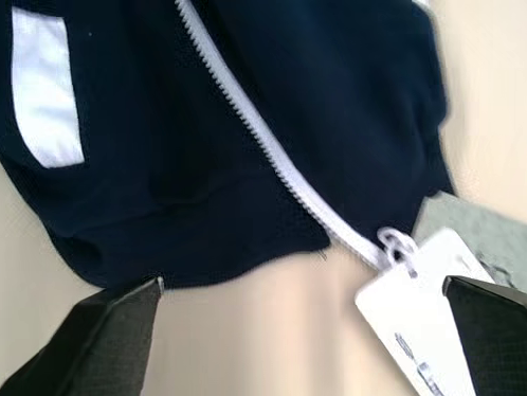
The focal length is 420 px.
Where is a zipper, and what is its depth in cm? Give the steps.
Location: (371, 254)
Edges: (182, 21), (372, 267)
Size in pixels = √((372 - 182)² + (267 - 21)²) = 311 px
Actual size ≈ 14.7 cm
Distance from the camera = focal length · actual size / size in pixels = 420 · 14.7 / 311 = 19.9 cm
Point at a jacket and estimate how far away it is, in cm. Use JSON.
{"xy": [189, 142], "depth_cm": 19.2}
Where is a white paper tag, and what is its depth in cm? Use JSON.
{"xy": [395, 299], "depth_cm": 19.5}
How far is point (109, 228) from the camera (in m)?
0.19
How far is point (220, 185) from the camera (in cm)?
19.1
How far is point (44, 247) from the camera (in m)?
0.20
